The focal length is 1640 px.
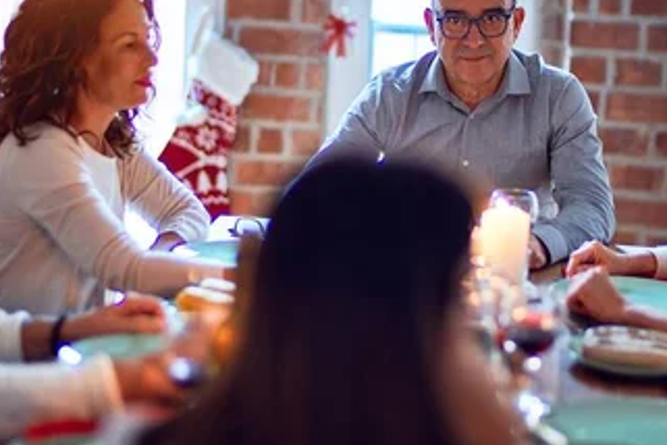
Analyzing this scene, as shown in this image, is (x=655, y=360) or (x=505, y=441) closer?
(x=505, y=441)

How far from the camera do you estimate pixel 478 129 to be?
138 inches

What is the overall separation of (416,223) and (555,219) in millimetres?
2060

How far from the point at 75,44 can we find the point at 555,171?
1145mm

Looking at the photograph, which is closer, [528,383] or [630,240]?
[528,383]

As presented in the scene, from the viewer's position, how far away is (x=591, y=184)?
3.38 metres

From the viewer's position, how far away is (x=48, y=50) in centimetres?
274

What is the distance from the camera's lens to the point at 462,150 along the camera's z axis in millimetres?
3517

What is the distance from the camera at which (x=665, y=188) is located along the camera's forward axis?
432cm

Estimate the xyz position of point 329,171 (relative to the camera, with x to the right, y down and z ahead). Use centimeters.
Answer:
(0, -4, 124)

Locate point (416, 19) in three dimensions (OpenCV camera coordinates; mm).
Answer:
(234, -569, 4603)

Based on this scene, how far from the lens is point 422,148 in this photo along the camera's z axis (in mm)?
3549

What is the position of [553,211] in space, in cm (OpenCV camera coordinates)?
(44, -2, 324)

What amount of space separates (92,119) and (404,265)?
5.47 feet

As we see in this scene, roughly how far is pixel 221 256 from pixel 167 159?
1.58m

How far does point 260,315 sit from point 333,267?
68 millimetres

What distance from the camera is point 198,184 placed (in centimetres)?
444

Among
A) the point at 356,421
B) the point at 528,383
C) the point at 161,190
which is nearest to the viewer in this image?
the point at 356,421

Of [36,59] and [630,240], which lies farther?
[630,240]

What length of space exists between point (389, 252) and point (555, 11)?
3283 mm

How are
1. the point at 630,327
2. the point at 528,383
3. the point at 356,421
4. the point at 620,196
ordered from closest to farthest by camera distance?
the point at 356,421, the point at 528,383, the point at 630,327, the point at 620,196

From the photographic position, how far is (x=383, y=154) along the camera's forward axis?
360 cm

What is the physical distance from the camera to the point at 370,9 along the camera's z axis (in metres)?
4.56
